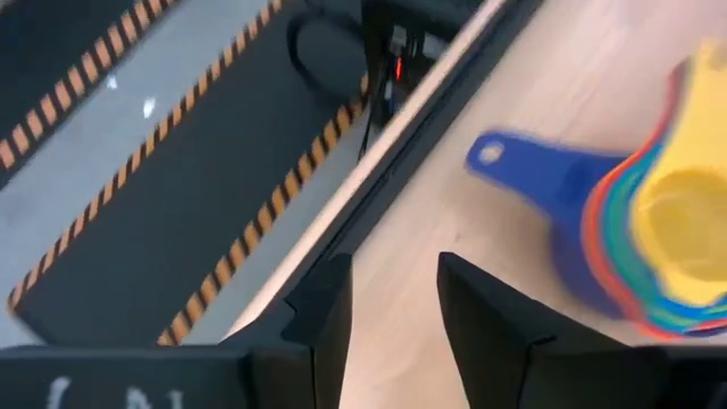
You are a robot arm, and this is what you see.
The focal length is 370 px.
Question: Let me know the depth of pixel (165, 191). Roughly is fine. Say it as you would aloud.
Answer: one hundred seventeen centimetres

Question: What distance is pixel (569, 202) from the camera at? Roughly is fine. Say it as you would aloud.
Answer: eighteen centimetres

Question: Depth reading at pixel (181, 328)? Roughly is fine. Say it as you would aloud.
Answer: one hundred eight centimetres

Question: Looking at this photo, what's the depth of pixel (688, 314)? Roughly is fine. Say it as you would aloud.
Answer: fifteen centimetres

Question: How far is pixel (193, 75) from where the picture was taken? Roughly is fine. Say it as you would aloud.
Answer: one hundred twenty-three centimetres

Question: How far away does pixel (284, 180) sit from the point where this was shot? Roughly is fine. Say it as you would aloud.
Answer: one hundred sixteen centimetres

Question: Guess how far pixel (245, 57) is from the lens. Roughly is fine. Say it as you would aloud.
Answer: one hundred twenty-five centimetres

